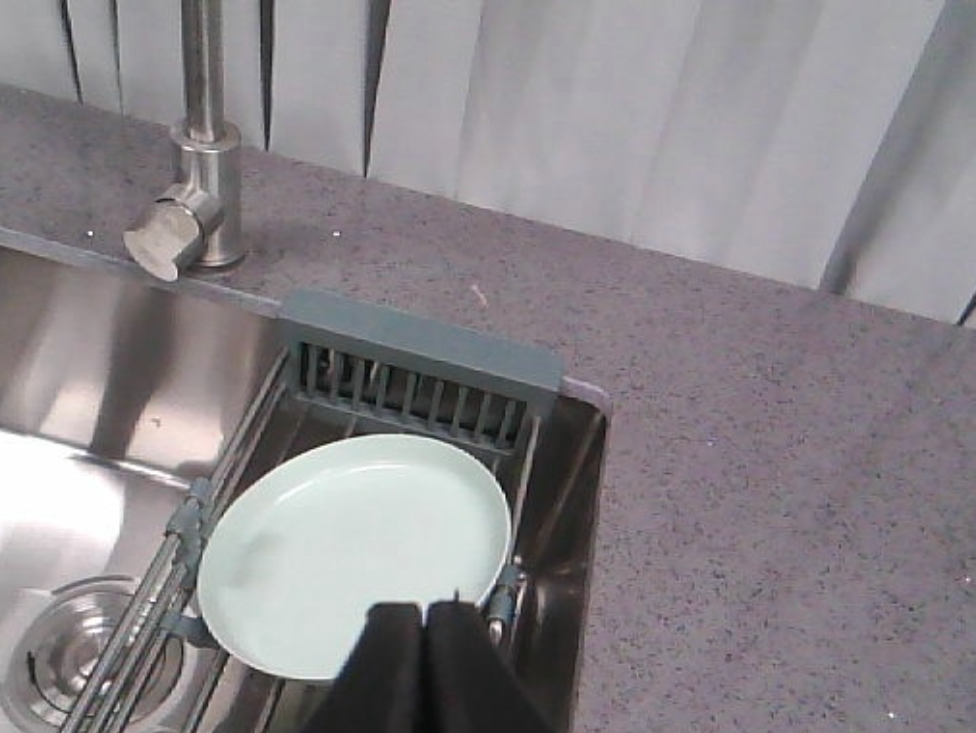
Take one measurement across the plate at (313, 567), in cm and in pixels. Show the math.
Actual size ~ 18.0 cm
Endpoints: (208, 622), (492, 475)
Size in pixels = sqrt((492 - 208)**2 + (622 - 475)**2) = 320 px
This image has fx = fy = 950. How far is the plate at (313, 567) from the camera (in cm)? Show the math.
Distance from the camera = focal length * actual size / size in pixels = 950 * 18.0 / 320 = 53.4 cm
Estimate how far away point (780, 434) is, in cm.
61.0
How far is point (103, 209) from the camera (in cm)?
68.0
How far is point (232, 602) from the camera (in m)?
0.55
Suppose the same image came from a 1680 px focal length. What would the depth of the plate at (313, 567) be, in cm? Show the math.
Distance from the camera = focal length * actual size / size in pixels = 1680 * 18.0 / 320 = 94.5 cm
